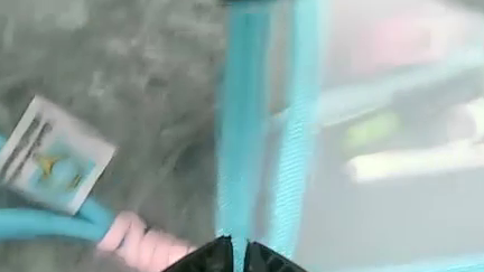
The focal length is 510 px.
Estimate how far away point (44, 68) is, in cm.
17.8
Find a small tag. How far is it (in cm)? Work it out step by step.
Location: (55, 157)
Opposite edges: (28, 197), (77, 120)
Apparent size = sqrt((77 - 28)**2 + (197 - 120)**2) = 91 px
Real size ~ 3.1 cm
Depth = focal length * real size / apparent size = 510 * 3.1 / 91 = 17.4 cm
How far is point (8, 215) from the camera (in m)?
0.17
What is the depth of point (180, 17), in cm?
20.6
